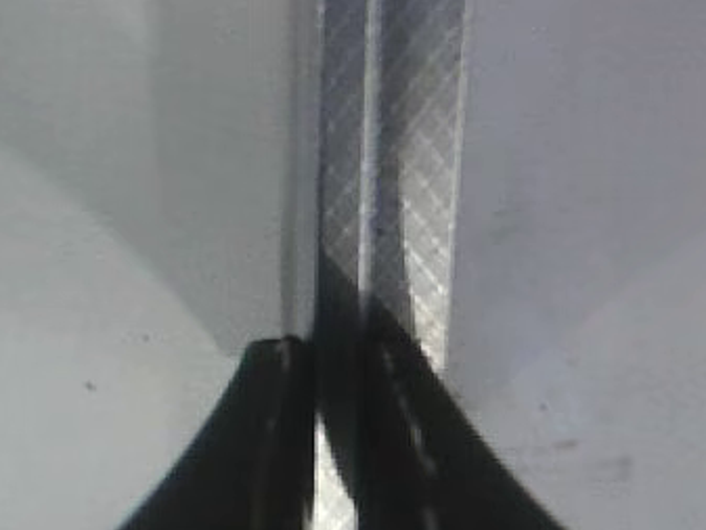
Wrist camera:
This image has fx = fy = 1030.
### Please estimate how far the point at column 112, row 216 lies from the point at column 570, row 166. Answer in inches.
2.1in.

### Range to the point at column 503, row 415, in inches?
5.3in.

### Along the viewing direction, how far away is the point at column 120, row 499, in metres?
0.133m.

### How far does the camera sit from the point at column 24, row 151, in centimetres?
10.9cm.

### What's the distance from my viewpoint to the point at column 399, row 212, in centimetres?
11.9cm.

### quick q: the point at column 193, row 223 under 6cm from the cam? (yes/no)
No.

